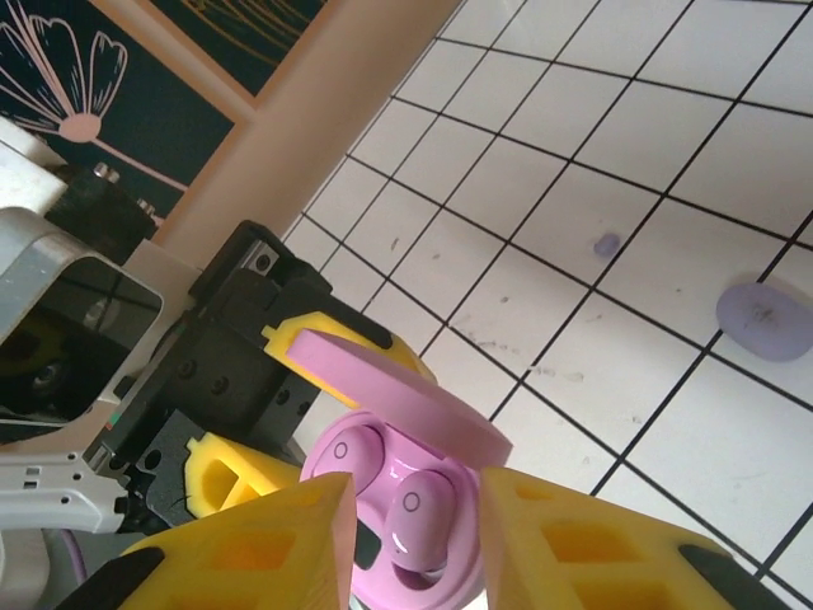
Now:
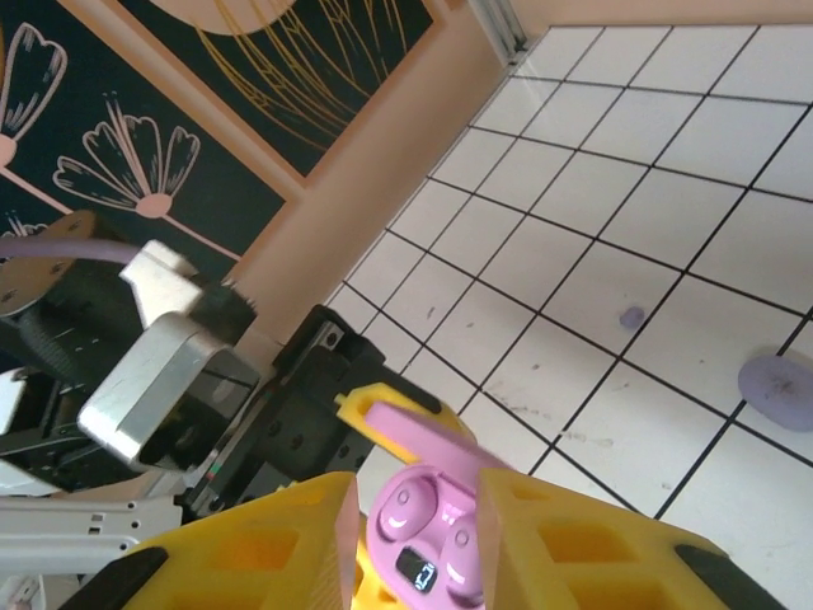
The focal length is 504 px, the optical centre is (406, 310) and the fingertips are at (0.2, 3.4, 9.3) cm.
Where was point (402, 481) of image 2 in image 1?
[340, 430]
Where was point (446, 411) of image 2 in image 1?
[399, 346]
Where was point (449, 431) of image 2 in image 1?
[401, 370]
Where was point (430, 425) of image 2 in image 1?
[377, 362]
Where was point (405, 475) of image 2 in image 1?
[345, 424]
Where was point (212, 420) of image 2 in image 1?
[92, 353]
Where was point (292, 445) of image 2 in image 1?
[214, 389]
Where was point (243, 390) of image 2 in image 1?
[138, 316]
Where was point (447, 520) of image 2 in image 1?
[395, 479]
